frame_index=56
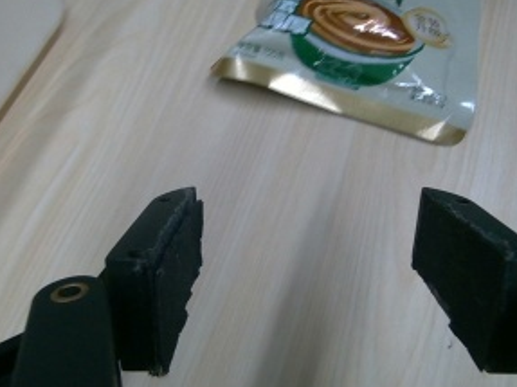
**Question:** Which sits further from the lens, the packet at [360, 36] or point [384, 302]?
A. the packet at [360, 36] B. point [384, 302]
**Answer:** A. the packet at [360, 36]

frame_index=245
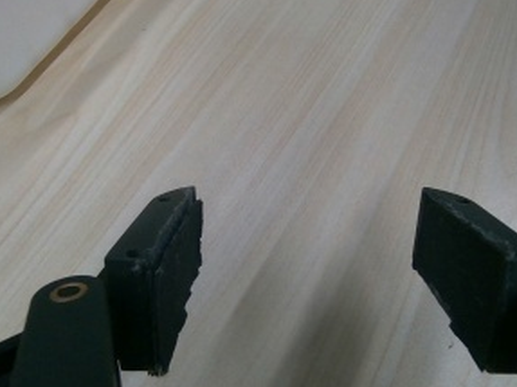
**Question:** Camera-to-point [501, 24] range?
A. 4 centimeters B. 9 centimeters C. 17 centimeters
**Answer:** C. 17 centimeters

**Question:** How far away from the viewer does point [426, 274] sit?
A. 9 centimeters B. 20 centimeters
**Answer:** A. 9 centimeters

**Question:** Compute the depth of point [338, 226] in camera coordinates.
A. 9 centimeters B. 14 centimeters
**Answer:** B. 14 centimeters

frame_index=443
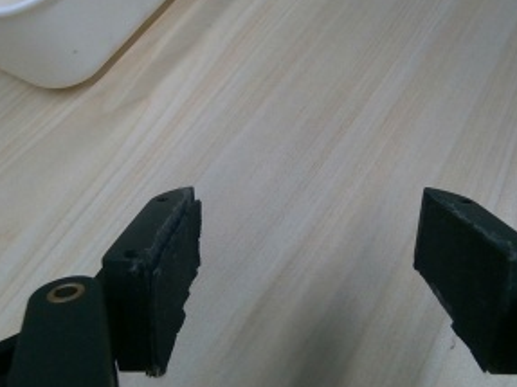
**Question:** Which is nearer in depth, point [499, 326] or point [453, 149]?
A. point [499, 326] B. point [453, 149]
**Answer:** A. point [499, 326]

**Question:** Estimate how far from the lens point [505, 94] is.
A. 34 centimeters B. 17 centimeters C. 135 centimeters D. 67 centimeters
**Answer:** B. 17 centimeters

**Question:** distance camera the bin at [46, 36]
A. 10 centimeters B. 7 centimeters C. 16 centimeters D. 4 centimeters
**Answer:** C. 16 centimeters

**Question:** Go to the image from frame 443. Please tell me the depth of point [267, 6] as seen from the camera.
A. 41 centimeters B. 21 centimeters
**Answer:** B. 21 centimeters

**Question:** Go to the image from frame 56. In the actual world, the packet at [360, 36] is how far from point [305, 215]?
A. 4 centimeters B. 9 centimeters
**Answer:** B. 9 centimeters

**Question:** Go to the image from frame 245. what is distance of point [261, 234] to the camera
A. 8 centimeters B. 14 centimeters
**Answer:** B. 14 centimeters

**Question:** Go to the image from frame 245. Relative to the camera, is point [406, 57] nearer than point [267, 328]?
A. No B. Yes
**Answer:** A. No

